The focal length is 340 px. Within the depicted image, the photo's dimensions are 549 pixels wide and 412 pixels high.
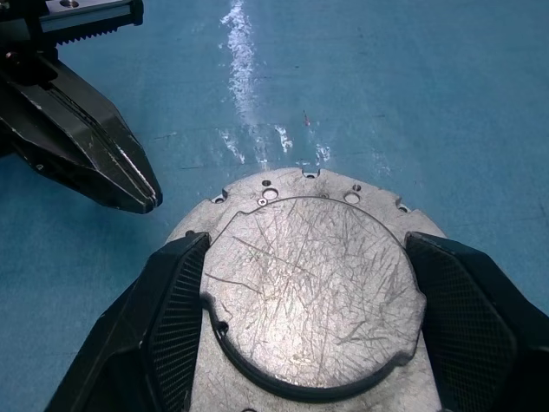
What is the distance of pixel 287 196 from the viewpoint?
105 millimetres

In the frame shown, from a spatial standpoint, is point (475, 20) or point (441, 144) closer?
point (441, 144)

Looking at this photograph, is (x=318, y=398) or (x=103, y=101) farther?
(x=103, y=101)

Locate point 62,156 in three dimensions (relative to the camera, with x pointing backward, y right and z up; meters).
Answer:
(-0.101, -0.064, 0.015)

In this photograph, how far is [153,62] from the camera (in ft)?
0.654

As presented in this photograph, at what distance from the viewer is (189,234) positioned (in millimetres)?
103

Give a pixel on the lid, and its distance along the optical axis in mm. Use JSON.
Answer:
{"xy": [314, 289], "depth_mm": 87}

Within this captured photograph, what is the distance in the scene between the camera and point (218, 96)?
0.190 meters

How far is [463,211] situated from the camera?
155 millimetres

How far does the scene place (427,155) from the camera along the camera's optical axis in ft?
0.566

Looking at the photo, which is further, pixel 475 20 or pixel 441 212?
pixel 475 20

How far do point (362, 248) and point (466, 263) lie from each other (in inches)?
1.02

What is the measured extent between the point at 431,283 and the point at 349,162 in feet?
0.308

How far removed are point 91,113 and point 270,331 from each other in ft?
0.284

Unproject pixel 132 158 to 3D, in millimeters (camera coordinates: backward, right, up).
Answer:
(-106, -45, 15)

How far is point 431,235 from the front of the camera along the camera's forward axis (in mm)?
96

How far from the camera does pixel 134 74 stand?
0.637 ft

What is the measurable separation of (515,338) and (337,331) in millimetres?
35
